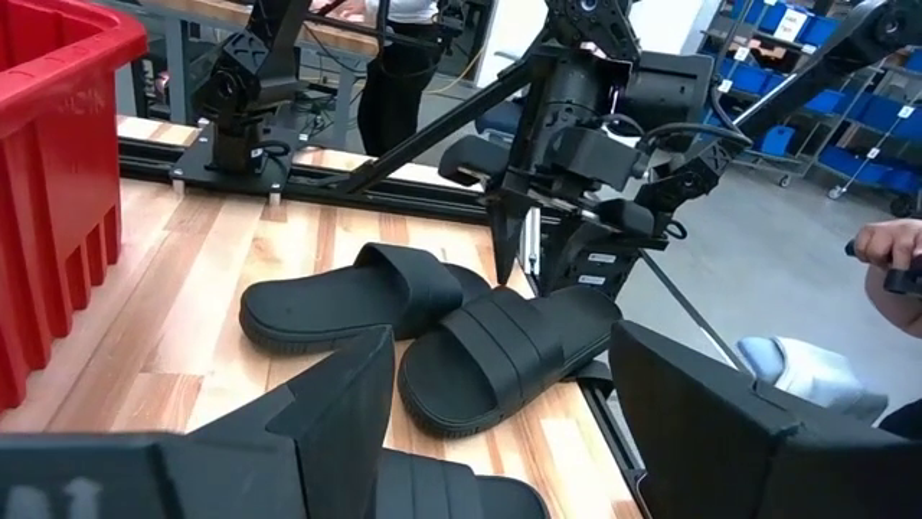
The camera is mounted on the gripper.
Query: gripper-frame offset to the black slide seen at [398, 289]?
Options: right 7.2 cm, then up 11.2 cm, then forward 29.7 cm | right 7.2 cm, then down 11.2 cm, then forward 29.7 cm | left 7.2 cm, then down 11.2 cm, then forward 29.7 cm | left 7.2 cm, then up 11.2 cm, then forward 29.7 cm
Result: left 7.2 cm, then down 11.2 cm, then forward 29.7 cm
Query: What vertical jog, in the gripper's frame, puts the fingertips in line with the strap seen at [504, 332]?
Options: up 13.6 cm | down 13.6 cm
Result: down 13.6 cm
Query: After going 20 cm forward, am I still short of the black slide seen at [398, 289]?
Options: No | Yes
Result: Yes
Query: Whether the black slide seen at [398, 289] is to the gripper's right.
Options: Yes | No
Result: No
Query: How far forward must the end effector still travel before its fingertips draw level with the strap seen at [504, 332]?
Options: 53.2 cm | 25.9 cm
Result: 25.9 cm
